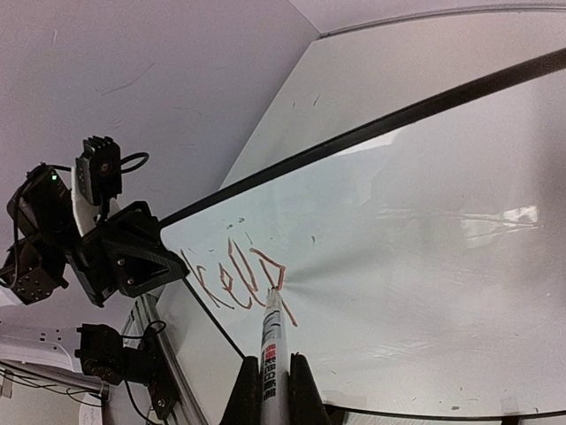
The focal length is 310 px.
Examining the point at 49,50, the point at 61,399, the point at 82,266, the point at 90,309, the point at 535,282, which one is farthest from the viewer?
the point at 61,399

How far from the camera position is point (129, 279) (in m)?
0.246

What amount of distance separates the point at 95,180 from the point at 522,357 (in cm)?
31.2

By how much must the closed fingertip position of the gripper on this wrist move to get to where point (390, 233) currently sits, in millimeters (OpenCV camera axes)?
(46, -43, 29)

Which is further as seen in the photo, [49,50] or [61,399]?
[61,399]

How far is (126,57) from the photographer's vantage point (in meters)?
0.475

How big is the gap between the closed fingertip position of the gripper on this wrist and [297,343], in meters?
0.115

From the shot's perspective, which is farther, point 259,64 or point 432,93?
point 259,64

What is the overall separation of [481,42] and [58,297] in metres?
0.889

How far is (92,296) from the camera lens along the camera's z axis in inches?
9.27

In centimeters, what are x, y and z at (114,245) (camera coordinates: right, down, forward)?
(-13.4, 2.7, 22.8)

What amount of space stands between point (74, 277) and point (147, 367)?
0.265 metres

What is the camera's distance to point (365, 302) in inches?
5.89

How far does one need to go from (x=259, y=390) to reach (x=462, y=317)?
0.106 meters

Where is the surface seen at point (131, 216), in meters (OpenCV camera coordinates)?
(-0.133, 0.003, 0.259)

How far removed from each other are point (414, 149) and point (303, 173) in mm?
49

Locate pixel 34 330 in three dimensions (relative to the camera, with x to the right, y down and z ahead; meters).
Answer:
(-0.390, 0.189, 0.360)

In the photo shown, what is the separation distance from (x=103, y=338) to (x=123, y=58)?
497 millimetres

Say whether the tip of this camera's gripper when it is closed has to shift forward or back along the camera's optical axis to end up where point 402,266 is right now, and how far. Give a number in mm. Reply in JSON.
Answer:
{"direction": "forward", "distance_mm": 34}

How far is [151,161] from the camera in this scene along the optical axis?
0.560 meters

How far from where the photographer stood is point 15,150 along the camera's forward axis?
1.341 feet

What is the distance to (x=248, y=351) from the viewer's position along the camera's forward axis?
0.805ft

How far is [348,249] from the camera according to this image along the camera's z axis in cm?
13.9

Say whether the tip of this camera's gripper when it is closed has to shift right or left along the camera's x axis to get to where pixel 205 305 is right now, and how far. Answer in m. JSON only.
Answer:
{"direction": "left", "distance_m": 0.061}

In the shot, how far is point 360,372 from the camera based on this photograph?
0.599 feet

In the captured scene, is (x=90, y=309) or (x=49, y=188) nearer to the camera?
(x=49, y=188)

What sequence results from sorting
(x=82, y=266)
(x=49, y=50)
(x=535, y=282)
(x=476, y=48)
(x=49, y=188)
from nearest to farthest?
(x=535, y=282) → (x=82, y=266) → (x=49, y=188) → (x=476, y=48) → (x=49, y=50)
